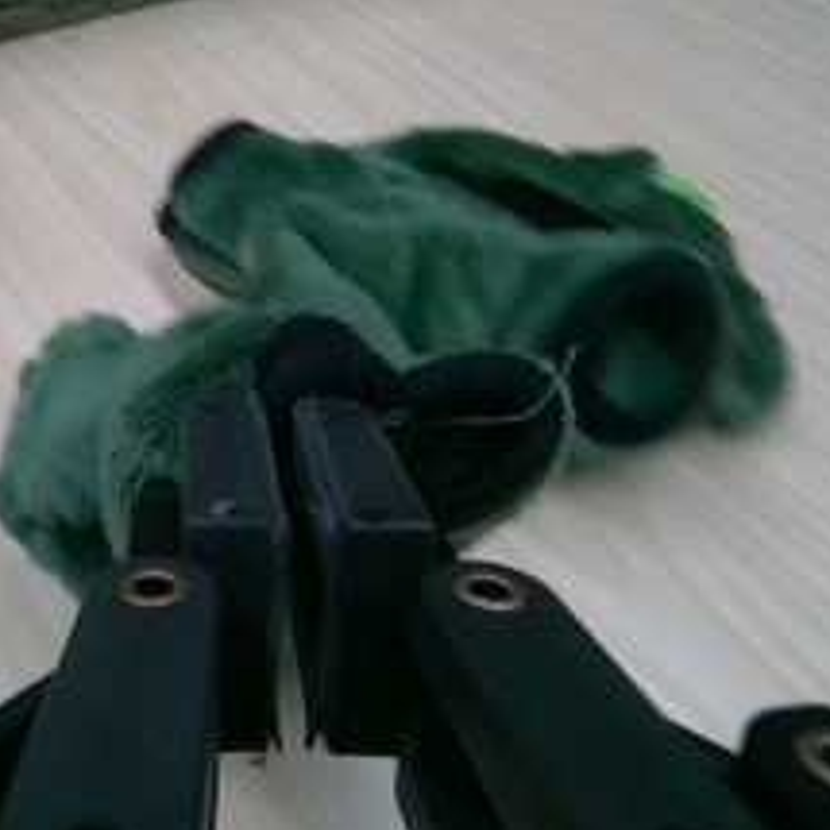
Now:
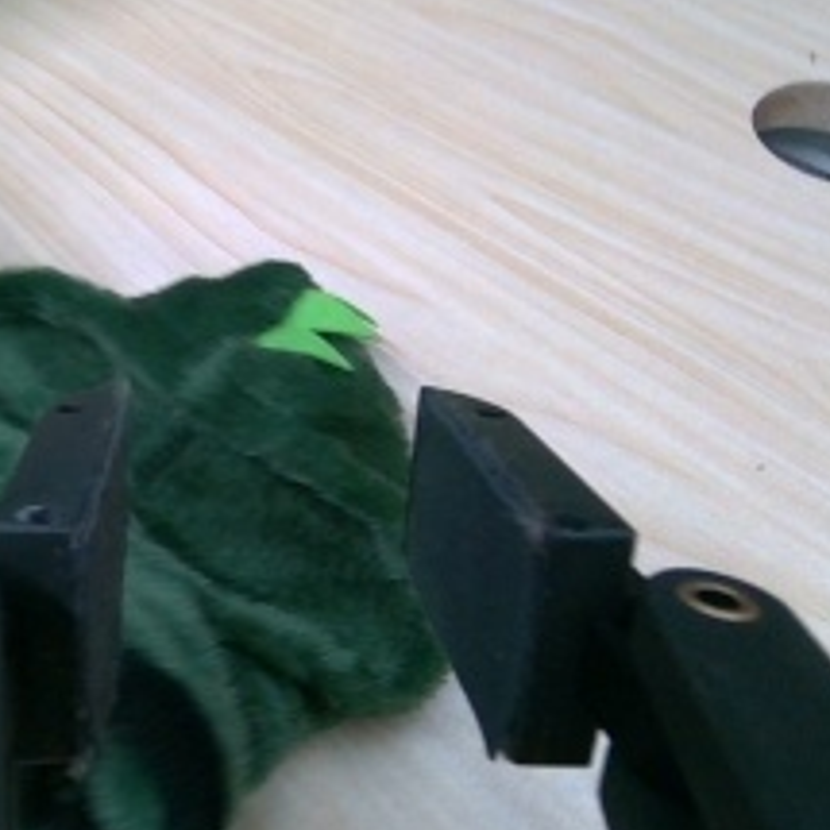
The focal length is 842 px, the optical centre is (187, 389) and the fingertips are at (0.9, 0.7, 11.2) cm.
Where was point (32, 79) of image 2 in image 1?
[368, 34]
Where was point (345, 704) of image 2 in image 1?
[719, 412]
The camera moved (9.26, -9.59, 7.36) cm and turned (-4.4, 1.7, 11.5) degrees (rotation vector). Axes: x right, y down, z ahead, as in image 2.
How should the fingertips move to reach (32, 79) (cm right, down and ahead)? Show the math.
Same point in image 1: (368, 34)
Lens distortion: small
Without the rotation = (368, 34) rotated by (4.4, -1.7, -11.5) degrees = (265, -70)
Parallax in x = 265 − 32 = 233 px
Pixels from centre = 265 − 187 = 78 px
Depth = (focal length × move right − pixels from centre × move ahead) ÷ parallax = (842 × 9.26 − 78 × 7.36) ÷ 233 = (7796.92 − 574.08) ÷ 233 = 7222.84 ÷ 233 = 31.0 cm
Right of the camera = (x − centre x) × depth ÷ focal length = (32 − 187) × 31.0 ÷ 842 = -5.7 cm
Down from the camera = (y − centre y) × depth ÷ focal length = (79 − 389) × 31.0 ÷ 842 = -11.4 cm
From the fingertips = (right, down, depth) − fingertips = (-5.7, -11.4, 31.0) − (0.9, 0.7, 11.2) = (-6.6, -12.1, 19.8) cm
Is that point where the fingertips would close? no
